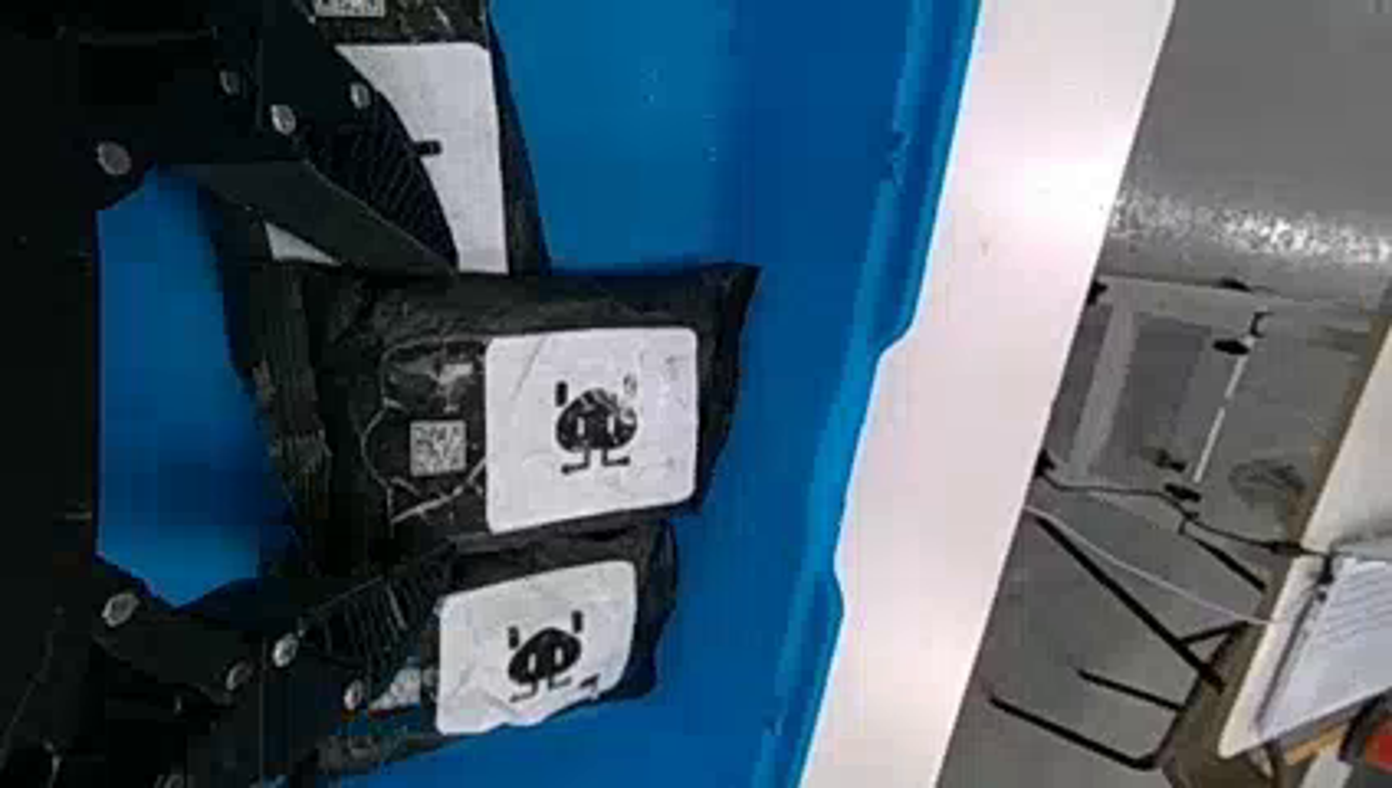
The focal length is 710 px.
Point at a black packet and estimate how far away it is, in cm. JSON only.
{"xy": [523, 395], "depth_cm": 18.8}
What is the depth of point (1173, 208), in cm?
163.3
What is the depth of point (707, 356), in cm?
22.2
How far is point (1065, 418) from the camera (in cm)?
164.8
